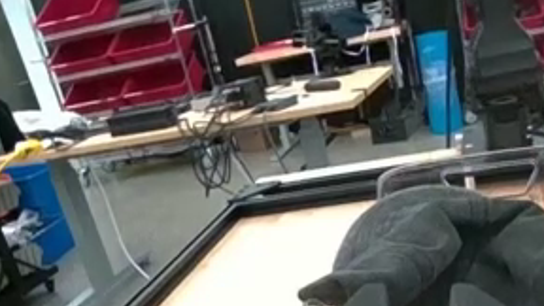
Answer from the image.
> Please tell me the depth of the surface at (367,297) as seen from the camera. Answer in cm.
Depth: 9.6 cm.
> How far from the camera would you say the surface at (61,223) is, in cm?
The depth is 338.7 cm.
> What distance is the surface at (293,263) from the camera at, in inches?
Approximately 25.2 in.
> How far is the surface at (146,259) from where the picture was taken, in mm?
Approximately 3094 mm.
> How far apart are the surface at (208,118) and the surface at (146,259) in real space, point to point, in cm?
Best guess: 111.2 cm.
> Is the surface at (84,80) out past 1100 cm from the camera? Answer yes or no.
no
